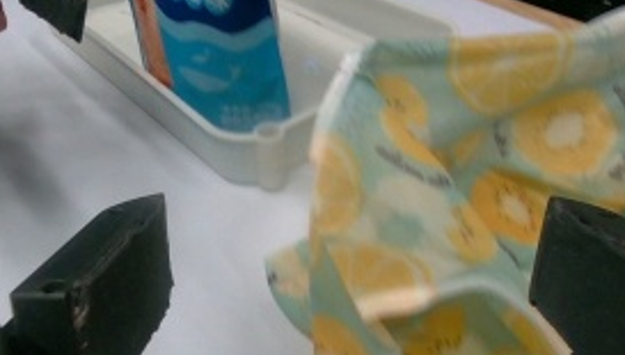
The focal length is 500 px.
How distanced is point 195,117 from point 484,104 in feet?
0.491

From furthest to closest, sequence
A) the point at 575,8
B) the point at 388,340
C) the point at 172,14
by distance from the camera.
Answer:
the point at 575,8 → the point at 172,14 → the point at 388,340

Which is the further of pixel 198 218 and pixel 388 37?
pixel 388 37

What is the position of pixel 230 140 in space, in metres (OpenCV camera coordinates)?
(-0.044, -0.019, 0.265)

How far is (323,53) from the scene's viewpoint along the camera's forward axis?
0.411 meters

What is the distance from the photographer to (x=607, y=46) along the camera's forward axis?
22.3 centimetres

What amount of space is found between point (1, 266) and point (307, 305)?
0.525 feet

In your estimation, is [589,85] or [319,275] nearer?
[319,275]

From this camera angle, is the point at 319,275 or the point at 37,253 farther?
the point at 37,253

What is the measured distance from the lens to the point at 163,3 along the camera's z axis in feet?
0.857

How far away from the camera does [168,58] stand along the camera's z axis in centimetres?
28.4

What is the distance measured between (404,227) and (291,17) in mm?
347

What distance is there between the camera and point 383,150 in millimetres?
185

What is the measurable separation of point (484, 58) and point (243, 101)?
126mm

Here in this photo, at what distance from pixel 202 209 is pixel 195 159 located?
0.046 meters

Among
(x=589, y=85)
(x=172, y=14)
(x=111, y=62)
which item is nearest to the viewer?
(x=589, y=85)

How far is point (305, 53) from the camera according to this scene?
412 millimetres

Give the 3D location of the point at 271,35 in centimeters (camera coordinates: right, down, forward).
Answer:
(-2.1, -7.3, 25.9)

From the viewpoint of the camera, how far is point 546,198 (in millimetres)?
256

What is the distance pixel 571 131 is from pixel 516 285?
0.134 metres

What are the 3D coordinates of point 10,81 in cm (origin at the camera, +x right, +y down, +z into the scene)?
(-23.4, -7.4, 38.1)

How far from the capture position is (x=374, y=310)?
0.146 m

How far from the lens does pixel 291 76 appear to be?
1.262 feet
